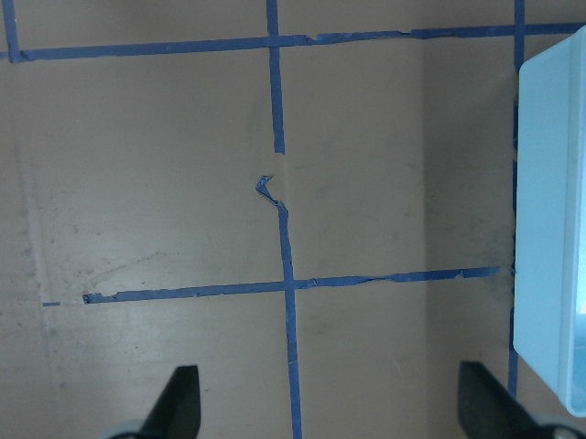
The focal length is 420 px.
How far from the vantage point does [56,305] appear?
0.43 meters

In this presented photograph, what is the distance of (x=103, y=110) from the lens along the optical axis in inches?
15.89

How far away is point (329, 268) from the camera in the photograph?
436 millimetres

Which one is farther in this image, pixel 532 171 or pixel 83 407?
pixel 83 407

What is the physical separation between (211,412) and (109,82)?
13.92 inches

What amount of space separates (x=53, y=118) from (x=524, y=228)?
0.47 metres

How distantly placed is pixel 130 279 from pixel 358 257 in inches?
9.19

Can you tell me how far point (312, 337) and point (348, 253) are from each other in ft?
0.32

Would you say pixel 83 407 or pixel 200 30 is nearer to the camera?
pixel 200 30

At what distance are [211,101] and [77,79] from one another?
12.7 cm

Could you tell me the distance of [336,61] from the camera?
404mm

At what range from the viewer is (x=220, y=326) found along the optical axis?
17.36 inches

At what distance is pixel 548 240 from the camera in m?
0.37

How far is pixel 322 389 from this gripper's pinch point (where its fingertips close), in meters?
0.32

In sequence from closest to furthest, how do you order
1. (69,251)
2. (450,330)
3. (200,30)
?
(200,30), (69,251), (450,330)

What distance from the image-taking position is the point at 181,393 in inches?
4.91

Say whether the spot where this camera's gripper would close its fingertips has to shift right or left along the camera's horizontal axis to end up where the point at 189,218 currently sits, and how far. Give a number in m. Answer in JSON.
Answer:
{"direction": "left", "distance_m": 0.119}

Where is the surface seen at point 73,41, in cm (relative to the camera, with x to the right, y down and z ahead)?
(-21.0, -16.4, 39.3)

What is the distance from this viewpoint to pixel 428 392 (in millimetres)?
461

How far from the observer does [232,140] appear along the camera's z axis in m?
0.41

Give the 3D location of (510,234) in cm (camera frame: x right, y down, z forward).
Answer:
(21.9, 1.8, 43.7)

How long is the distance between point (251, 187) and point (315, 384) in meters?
0.22

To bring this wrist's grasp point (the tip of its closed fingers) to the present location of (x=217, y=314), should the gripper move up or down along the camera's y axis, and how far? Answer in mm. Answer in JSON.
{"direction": "down", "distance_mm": 41}

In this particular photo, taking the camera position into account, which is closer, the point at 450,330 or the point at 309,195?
the point at 309,195

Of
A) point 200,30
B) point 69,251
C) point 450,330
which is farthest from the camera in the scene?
point 450,330

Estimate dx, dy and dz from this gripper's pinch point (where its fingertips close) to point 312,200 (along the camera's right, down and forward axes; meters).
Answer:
(0.003, -0.076, 0.265)

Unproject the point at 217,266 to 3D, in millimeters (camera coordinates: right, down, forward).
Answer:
(-83, 51, 431)
